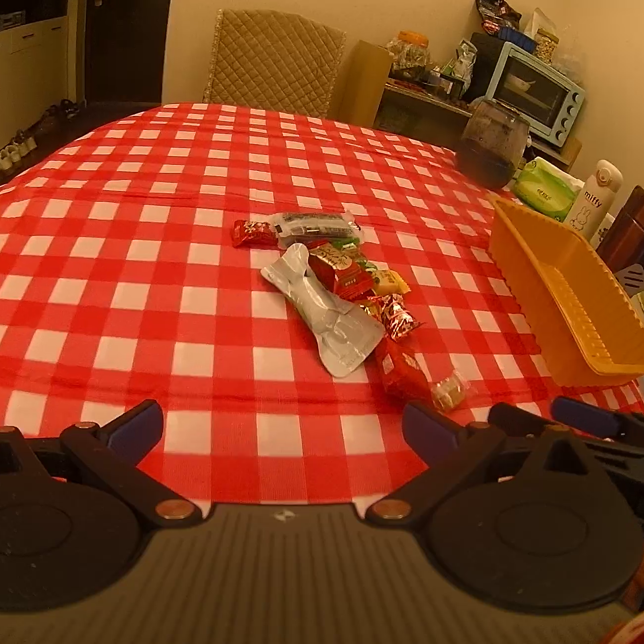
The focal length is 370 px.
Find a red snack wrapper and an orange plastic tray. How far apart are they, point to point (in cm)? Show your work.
Red snack wrapper: pixel (247, 233), depth ≈ 33.3 cm
Orange plastic tray: pixel (589, 332), depth ≈ 36.3 cm
Gap across the image ≈ 44.7 cm
Depth gap = 36.3 − 33.3 = 3.0 cm
Distance = √(gap across the image² + depth gap²) = √(44.7² + 3.0²) = 44.8 cm
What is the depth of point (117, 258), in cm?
29.7
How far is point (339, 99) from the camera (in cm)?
128.5
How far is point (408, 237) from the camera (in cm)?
40.1
